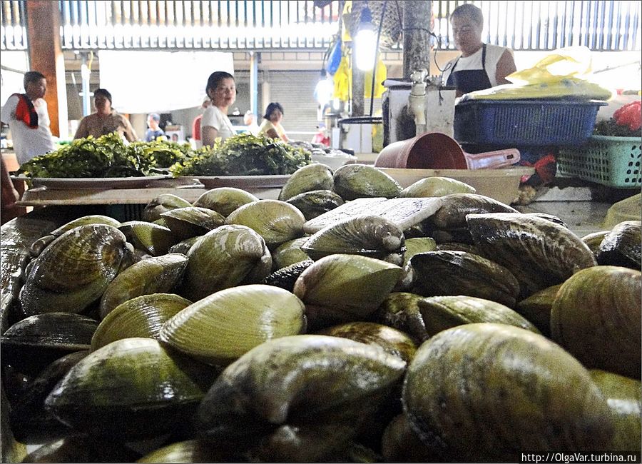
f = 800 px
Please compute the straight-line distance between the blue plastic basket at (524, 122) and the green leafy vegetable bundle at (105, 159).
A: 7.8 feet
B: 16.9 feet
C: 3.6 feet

C

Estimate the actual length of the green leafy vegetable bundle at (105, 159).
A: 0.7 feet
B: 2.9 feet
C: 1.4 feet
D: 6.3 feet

C

